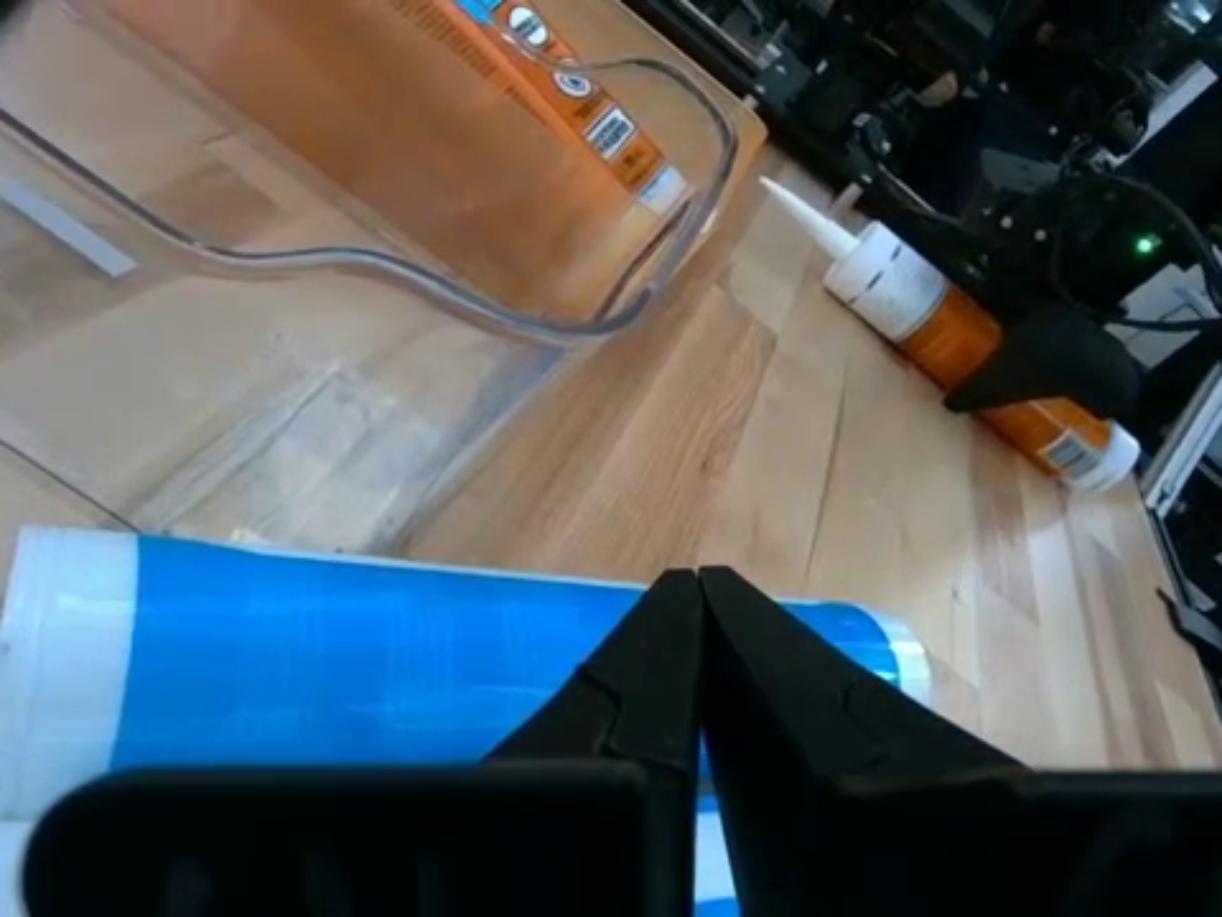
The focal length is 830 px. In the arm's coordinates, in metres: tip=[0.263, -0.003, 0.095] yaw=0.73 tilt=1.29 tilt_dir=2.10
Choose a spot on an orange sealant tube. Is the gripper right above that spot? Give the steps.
Orange sealant tube: pixel (922, 314)
Where the gripper would land: (378, 895)
Error right in the image ~ 0.237 m
Error up in the image ~ 0.379 m
Image right, in the arm's axes = (cos(yaw), sin(yaw)) = (cos(0.73), sin(0.73)) = (0.745, 0.667)
Image up, in the arm's axes = (-sin(yaw), cos(yaw)) = (-0.667, 0.745)
Move = error right * image right + error up * image up = 0.237 * (0.745, 0.667) + 0.379 * (-0.667, 0.745) = (-0.076, 0.440) m
Goal = tip + move = (0.263, -0.003) + (-0.076, 0.440) = (0.187, 0.437) m
Length of the move = sqrt((-0.076)**2 + 0.440**2) = 0.447 m
Lined up (within 0.02 m)? 0.447 >= 0.02, so no
